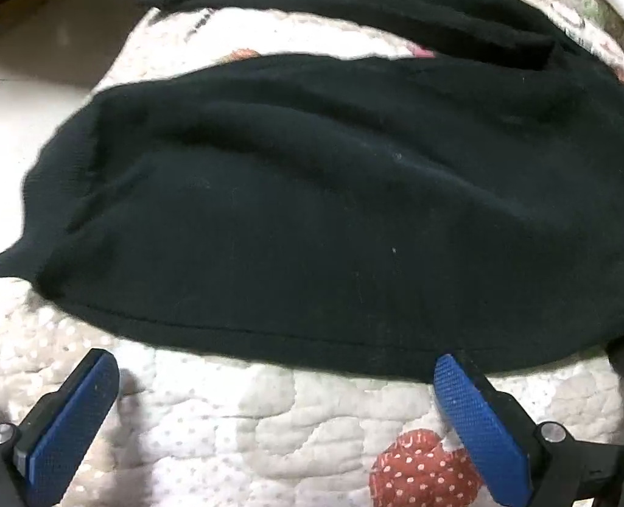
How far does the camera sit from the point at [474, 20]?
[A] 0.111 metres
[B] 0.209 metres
B
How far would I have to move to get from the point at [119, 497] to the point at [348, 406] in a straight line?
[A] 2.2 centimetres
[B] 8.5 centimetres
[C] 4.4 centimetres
B
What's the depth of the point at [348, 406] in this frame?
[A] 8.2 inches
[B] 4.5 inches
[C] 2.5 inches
B
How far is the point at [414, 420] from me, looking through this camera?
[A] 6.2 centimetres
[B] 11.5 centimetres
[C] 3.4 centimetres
B
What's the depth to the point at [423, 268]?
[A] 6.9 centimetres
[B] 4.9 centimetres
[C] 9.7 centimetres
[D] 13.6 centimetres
D
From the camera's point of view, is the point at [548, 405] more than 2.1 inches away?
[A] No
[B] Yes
B
